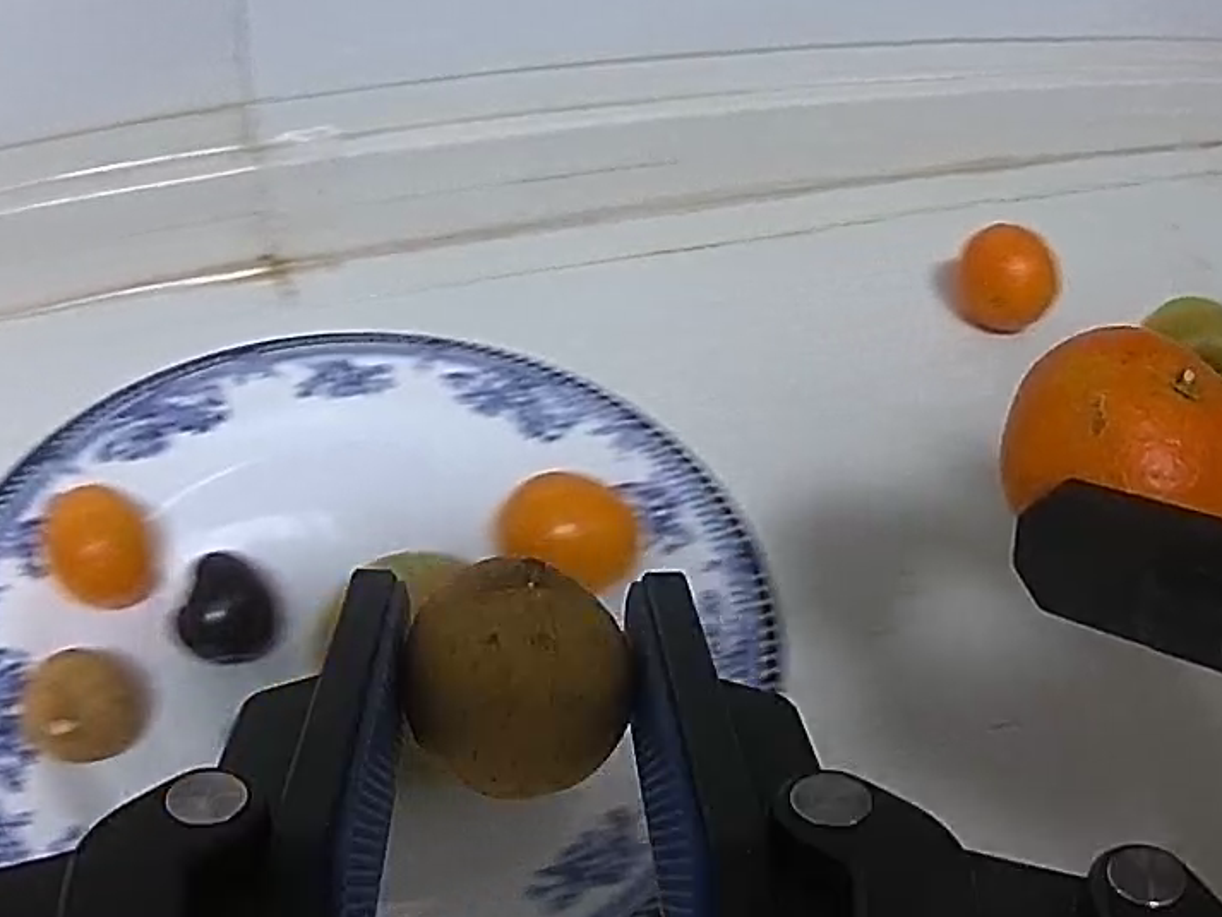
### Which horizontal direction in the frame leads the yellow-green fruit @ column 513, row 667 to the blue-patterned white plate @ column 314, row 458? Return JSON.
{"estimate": "left"}

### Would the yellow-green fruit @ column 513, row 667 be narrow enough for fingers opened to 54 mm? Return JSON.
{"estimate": true}

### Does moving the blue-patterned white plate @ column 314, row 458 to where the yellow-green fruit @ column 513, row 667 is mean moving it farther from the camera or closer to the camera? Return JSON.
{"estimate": "closer"}

